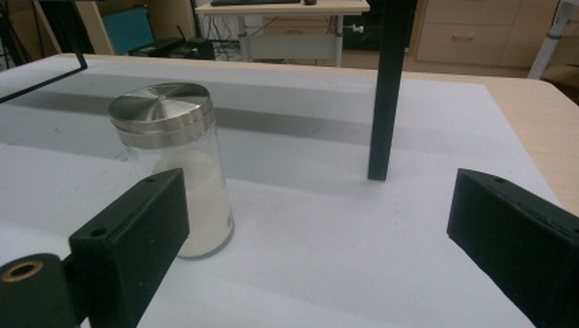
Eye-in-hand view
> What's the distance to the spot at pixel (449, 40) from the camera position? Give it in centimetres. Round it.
About 219 centimetres.
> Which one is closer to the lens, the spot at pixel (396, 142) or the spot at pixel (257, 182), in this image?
The spot at pixel (257, 182).
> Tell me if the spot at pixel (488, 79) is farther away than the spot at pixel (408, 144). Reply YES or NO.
YES.
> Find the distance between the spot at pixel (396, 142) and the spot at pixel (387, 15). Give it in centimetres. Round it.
About 14 centimetres.
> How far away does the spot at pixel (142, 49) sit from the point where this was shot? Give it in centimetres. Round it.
About 193 centimetres.
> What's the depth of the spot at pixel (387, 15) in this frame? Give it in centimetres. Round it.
About 17 centimetres.
